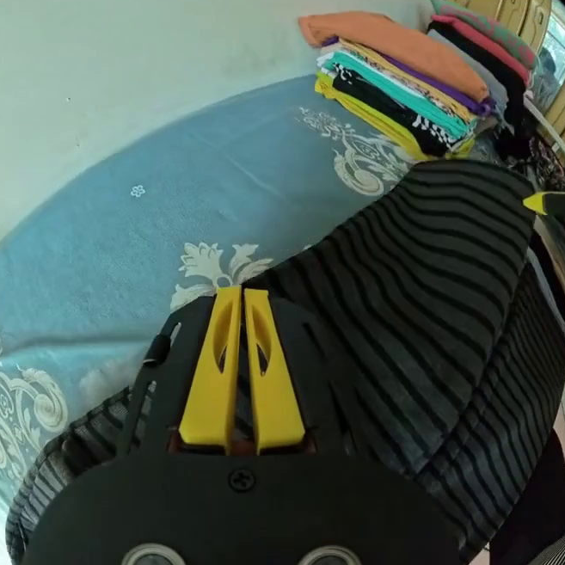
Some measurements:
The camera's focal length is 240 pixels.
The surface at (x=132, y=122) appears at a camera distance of 364 millimetres.
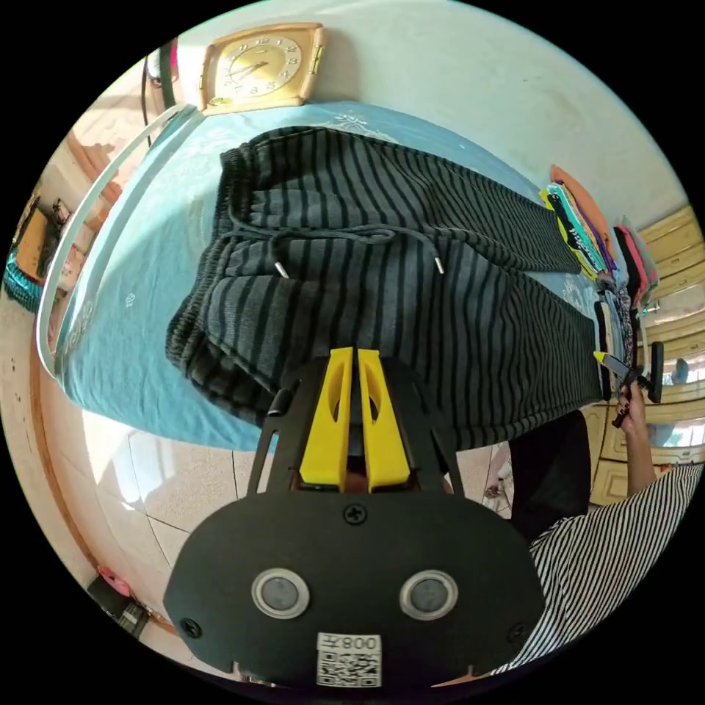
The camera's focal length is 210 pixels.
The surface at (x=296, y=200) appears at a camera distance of 262 millimetres.
